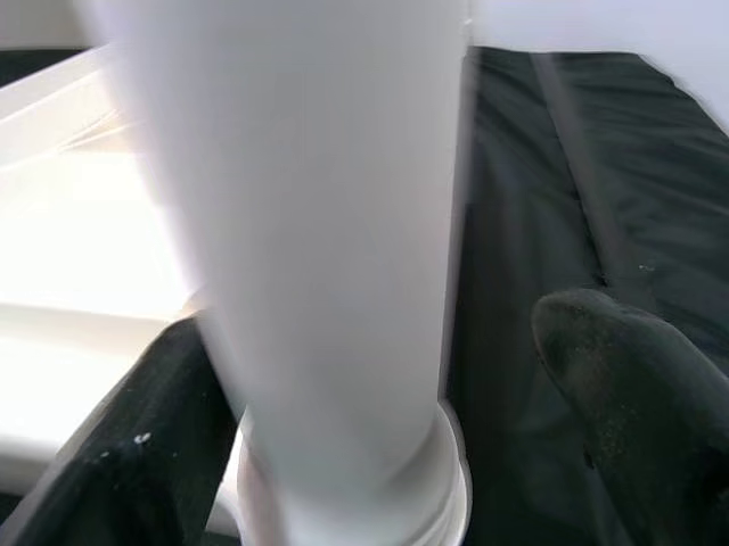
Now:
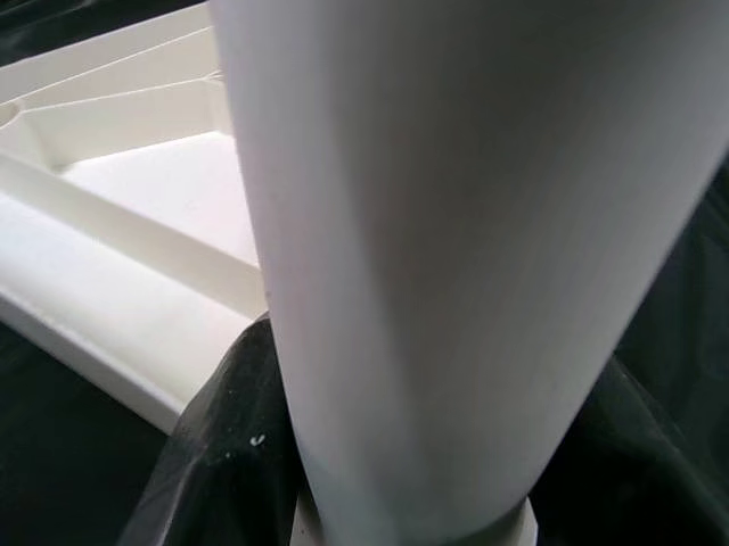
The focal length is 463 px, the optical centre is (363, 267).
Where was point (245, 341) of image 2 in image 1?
on the gripper
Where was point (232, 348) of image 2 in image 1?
on the gripper
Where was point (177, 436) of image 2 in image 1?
on the gripper
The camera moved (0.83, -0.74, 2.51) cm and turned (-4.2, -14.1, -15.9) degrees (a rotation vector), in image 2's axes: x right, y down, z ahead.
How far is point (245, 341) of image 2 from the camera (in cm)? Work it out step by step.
In image 1: it moves with the camera, so can't triangulate
Depth ≈ 6.9 cm
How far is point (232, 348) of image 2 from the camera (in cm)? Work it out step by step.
In image 1: it moves with the camera, so can't triangulate
Depth ≈ 6.9 cm
